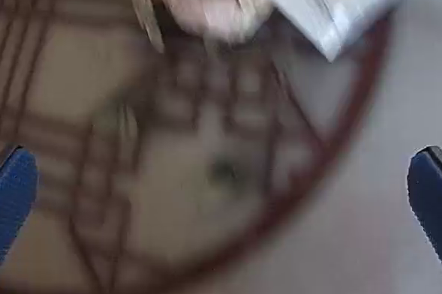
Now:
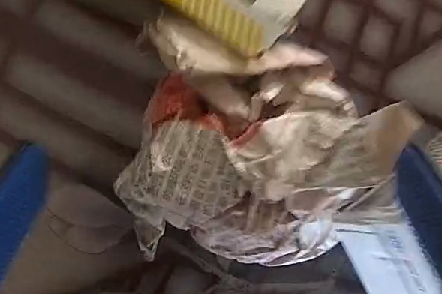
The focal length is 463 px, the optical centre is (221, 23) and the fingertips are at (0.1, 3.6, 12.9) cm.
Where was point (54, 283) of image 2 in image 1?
[105, 93]
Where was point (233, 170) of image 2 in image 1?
out of view
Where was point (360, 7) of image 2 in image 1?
out of view
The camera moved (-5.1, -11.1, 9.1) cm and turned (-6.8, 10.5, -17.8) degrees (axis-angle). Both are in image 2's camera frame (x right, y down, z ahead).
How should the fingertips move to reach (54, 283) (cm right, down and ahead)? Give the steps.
Match in image 1: (105, 93)
Lens distortion: too large to triangulate
Depth by eye ≈ 14.0 cm
Right of the camera ≈ -6.1 cm
Down from the camera ≈ 9.4 cm
From the fingertips = (right, down, depth) − fingertips = (-6.1, 9.4, 14.0) − (0.1, 3.6, 12.9) = (-6.2, 5.8, 1.1) cm
Between the fingers? no
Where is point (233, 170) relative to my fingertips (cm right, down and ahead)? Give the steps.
Match in image 1: out of view, so can't triangulate
Depth by eye ≈ 10.4 cm
Right of the camera = (x − centre x) × depth ÷ focal length = (233 − 221) × 10.4 ÷ 463 = 0.3 cm
Down from the camera = (y − centre y) × depth ÷ focal length = (170 − 23) × 10.4 ÷ 463 = 3.3 cm
From the fingertips = (right, down, depth) − fingertips = (0.3, 3.3, 10.4) − (0.1, 3.6, 12.9) = (0.2, -0.3, -2.5) cm
Between the fingers? yes
